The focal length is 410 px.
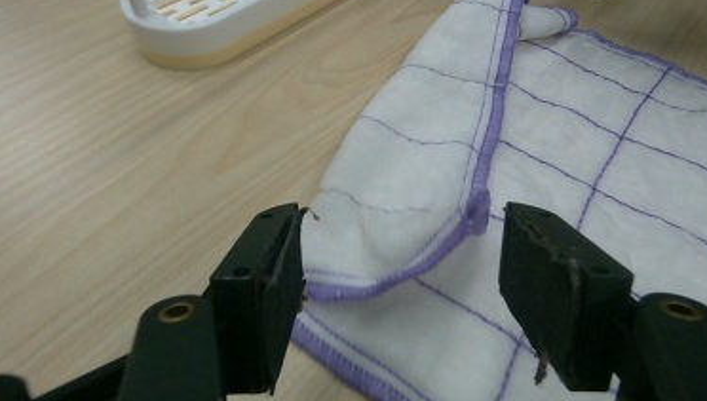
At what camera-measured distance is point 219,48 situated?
0.750 feet

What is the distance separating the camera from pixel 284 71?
0.769 feet

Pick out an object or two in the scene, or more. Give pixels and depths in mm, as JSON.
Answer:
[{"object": "rack", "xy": [225, 12], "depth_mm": 224}, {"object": "cloth", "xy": [584, 137], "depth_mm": 210}]

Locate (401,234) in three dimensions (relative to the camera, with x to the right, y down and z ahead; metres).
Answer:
(0.019, 0.013, 0.160)

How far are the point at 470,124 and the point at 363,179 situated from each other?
6.3 centimetres

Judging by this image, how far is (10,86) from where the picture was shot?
22.0 cm

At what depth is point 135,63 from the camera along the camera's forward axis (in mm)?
234

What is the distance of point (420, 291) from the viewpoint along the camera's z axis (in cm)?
15.8

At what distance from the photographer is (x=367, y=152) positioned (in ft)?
0.61

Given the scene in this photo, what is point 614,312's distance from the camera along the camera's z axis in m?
0.07

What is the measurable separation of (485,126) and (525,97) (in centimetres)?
4.9

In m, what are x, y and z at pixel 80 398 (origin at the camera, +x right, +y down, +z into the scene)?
(-0.040, 0.029, 0.062)

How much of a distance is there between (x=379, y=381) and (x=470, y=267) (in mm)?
58

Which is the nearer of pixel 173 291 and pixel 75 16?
pixel 173 291

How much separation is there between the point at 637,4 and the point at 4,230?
1.323ft

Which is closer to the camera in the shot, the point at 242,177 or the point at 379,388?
the point at 379,388

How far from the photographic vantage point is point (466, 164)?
0.18 metres

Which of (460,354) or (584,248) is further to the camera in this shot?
(460,354)
